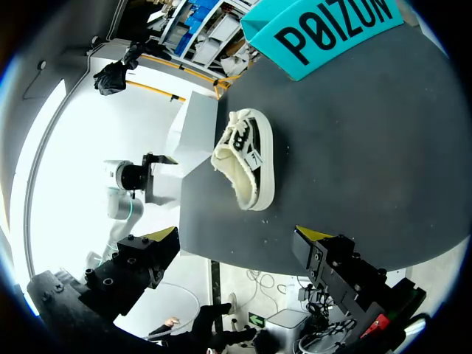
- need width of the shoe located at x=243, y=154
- The estimated width of the shoe located at x=243, y=154 is 13.5 centimeters.
